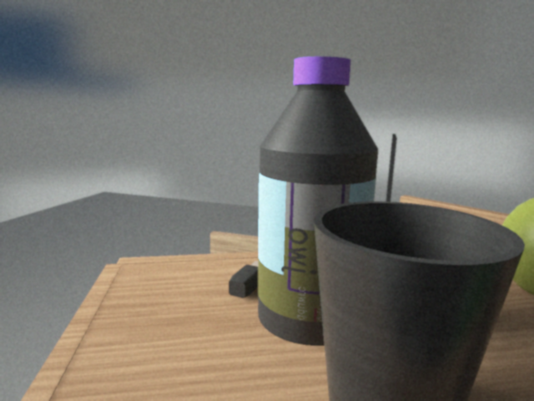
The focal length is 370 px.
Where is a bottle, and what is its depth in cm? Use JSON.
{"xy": [302, 184], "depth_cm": 18.5}
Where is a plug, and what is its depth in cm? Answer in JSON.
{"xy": [244, 281], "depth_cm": 25.2}
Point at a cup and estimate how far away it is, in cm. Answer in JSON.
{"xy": [407, 301], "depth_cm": 11.2}
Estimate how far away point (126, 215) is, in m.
4.761
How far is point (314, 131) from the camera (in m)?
0.184
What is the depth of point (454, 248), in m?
0.160
